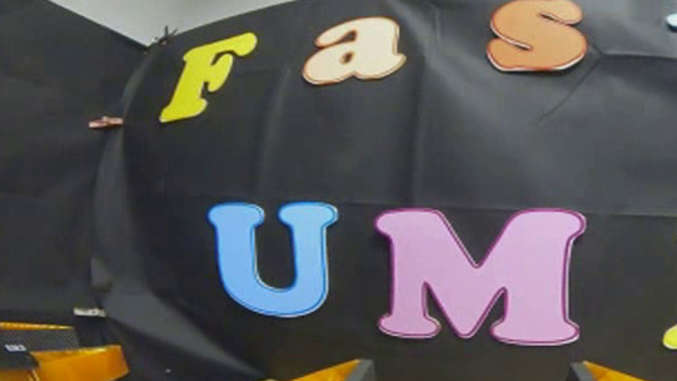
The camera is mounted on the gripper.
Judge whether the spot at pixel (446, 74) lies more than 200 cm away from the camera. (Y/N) N.
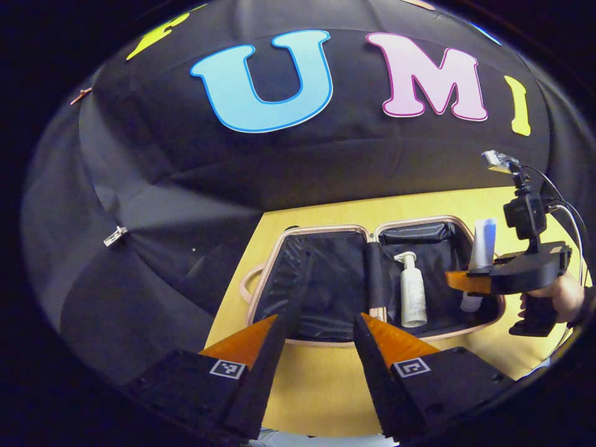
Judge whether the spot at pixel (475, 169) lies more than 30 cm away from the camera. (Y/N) Y.
